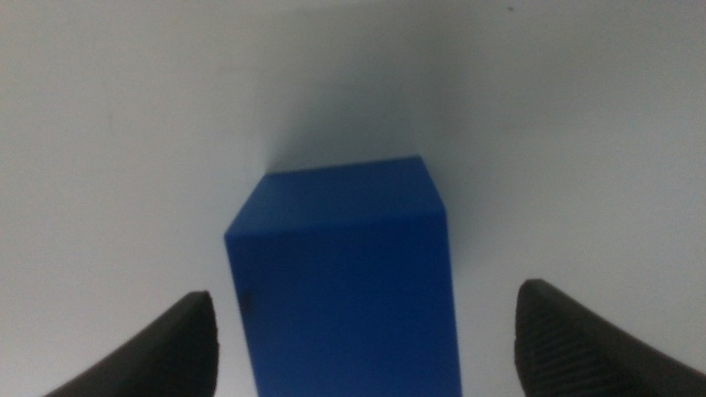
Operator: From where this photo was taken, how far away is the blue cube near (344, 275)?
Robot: ~12.1 cm.
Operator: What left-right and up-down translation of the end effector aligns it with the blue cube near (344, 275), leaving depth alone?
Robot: Left 0.6 cm, then up 1.1 cm.
